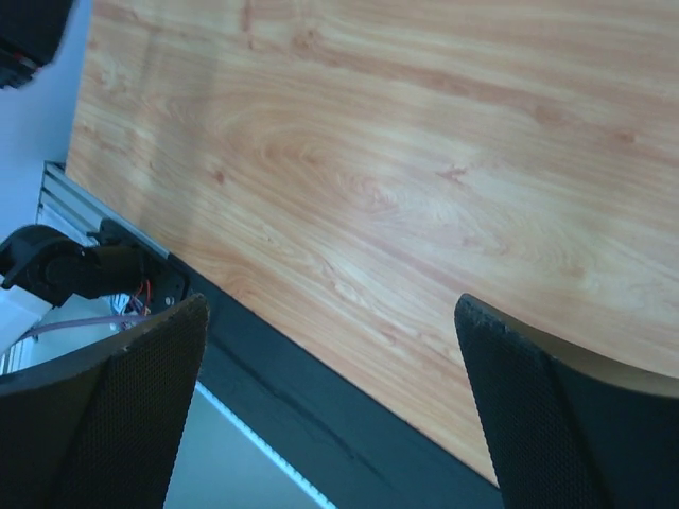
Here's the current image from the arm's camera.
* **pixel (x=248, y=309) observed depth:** 44.3 centimetres
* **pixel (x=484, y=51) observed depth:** 29.7 centimetres
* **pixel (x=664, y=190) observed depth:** 24.5 centimetres
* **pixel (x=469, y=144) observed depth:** 30.7 centimetres
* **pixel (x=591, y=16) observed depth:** 26.1 centimetres
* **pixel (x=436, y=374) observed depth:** 33.0 centimetres
